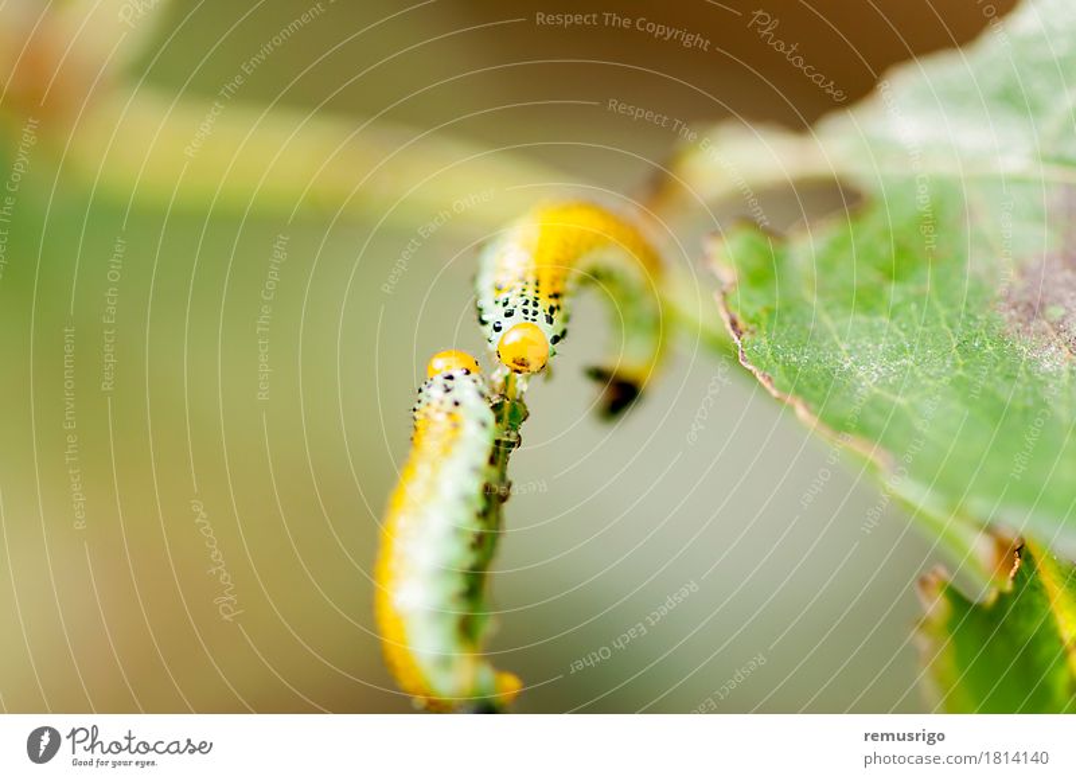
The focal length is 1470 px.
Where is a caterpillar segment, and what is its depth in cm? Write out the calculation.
Pixel: (443, 548)
Edge pixels: (437, 709), (448, 351)
Apparent size = sqrt((448 - 437)**2 + (709 - 351)**2) = 358 px
Actual size ~ 1.6 cm
Depth = focal length * actual size / apparent size = 1470 * 1.6 / 358 = 6.6 cm
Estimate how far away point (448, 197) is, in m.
0.081
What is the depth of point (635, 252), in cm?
7.7
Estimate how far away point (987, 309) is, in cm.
7.1
